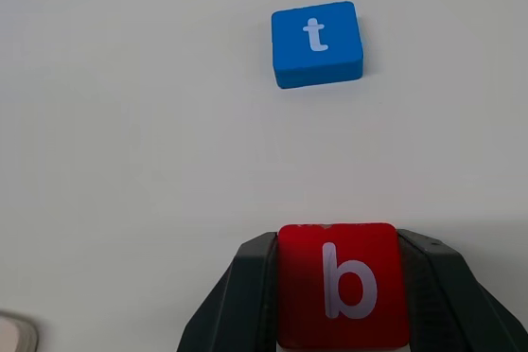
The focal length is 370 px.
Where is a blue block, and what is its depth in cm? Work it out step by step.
Location: (316, 41)
Edge pixels: (273, 51), (360, 38)
Size in pixels = √((360 − 273)² + (51 − 38)²) = 88 px
True size ≈ 3.0 cm
Depth = focal length × true size / size in pixels = 370 × 3.0 / 88 = 12.6 cm
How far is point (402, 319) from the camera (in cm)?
8.6
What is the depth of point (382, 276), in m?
0.088
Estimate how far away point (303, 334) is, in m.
0.085
